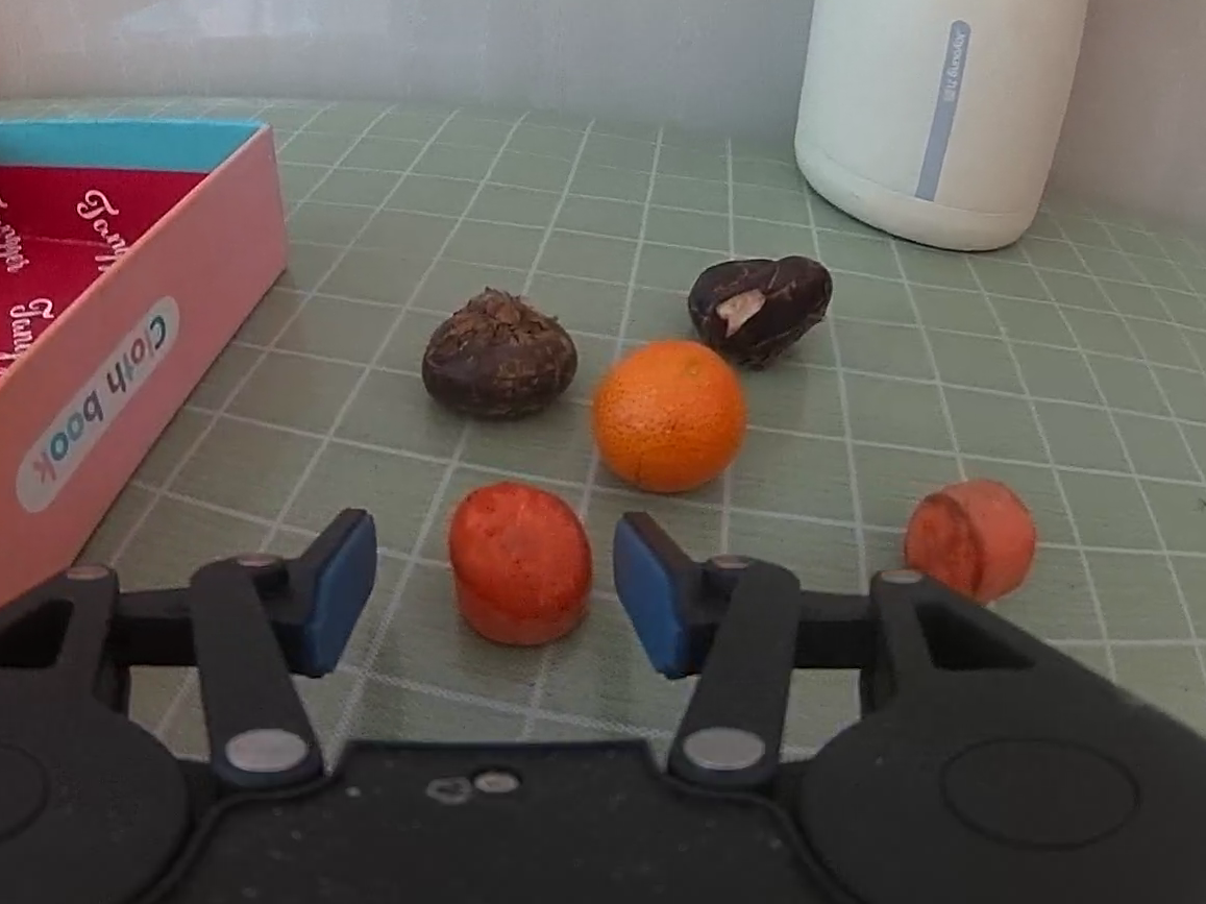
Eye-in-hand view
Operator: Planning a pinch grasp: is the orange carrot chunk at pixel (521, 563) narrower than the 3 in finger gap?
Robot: yep
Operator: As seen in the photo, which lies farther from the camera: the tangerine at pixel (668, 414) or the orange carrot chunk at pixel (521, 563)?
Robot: The more distant is the tangerine.
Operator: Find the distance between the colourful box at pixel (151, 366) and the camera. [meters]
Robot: About 0.193 m.
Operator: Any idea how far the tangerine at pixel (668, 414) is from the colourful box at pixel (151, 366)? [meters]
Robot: Close to 0.133 m.
